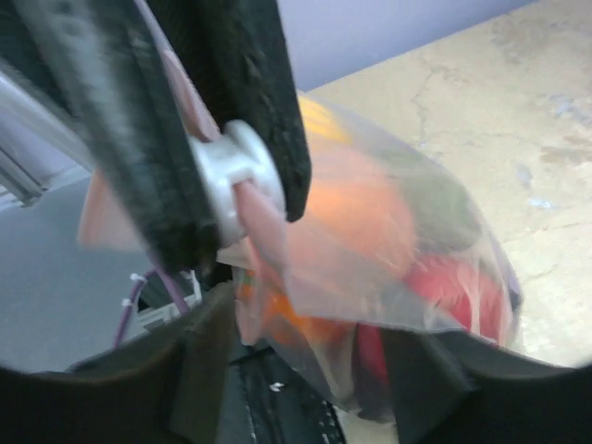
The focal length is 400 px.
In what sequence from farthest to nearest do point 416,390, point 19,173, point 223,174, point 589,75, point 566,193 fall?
1. point 19,173
2. point 589,75
3. point 566,193
4. point 416,390
5. point 223,174

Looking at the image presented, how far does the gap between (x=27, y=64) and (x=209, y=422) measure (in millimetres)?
94

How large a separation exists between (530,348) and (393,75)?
1.312ft

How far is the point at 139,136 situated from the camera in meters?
0.04

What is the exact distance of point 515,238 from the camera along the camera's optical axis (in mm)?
352

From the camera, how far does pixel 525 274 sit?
0.33 metres

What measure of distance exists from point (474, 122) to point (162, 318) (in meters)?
0.40

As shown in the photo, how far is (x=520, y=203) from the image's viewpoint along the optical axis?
0.37 m

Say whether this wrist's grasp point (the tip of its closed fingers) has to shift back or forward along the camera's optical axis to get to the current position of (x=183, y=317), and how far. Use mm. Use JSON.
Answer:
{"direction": "back", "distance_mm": 37}

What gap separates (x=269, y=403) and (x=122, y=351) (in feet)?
0.84

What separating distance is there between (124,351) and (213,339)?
0.099 feet

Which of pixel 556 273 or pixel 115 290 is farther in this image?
pixel 115 290

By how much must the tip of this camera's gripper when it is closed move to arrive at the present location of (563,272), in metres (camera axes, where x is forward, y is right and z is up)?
(0.173, 0.218, -0.014)

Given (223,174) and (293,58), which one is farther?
(293,58)

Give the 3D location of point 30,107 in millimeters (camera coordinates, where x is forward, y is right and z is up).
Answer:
(301, -195, 84)

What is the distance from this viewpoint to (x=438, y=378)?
0.256 feet

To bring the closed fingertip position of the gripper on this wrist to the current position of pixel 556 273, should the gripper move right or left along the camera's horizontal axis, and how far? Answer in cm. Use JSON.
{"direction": "right", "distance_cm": 21.2}

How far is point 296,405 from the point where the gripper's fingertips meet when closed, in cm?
19.9

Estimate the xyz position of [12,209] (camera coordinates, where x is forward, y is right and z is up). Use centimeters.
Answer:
(57.4, -39.7, 1.7)

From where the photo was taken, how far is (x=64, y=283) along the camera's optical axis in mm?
456

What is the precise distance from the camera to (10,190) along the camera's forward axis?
0.56 m

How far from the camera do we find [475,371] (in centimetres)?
6.8

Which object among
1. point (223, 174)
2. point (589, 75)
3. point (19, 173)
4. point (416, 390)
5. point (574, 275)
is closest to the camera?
point (223, 174)

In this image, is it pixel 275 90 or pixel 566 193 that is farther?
pixel 566 193

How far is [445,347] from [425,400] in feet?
0.04

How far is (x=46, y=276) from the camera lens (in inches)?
18.52

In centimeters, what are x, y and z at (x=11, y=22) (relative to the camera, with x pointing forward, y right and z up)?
(7.1, -4.9, 3.4)
